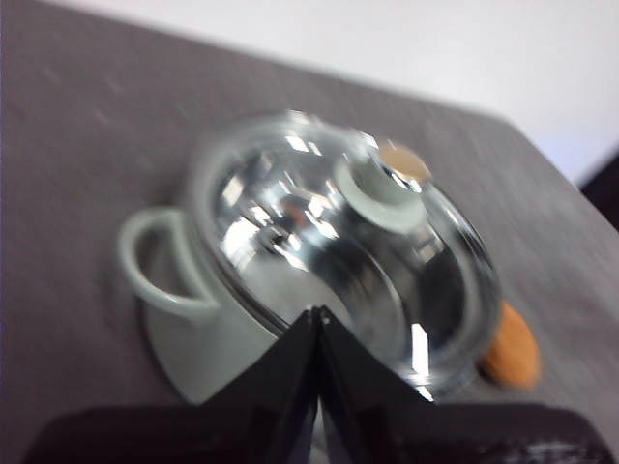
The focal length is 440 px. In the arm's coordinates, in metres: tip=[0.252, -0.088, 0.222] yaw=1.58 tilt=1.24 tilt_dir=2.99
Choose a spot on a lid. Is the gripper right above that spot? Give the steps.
Lid: at (329, 251)
Going straight down, the gripper lands: below the image
Gap right in the image ≈ 0.091 m
Gap up in the image ≈ 0.229 m
Image right, in the arm's axes = (cos(yaw), sin(yaw)) = (cos(1.58), sin(1.58)) = (-0.009, 1.000)
Image up, in the arm's axes = (-sin(yaw), cos(yaw)) = (-1.000, -0.009)
Move = gap right × image right + gap up × image up = 0.091 × (-0.009, 1.000) + 0.229 × (-1.000, -0.009) = (-0.230, 0.089) m
New position = tip + move = (0.252, -0.088) + (-0.230, 0.089) = (0.022, 0.001) m
Length of the move = √((-0.230)² + 0.089²) = 0.247 m
Lined up (within 0.02 m)? 0.247 ≥ 0.02, so no
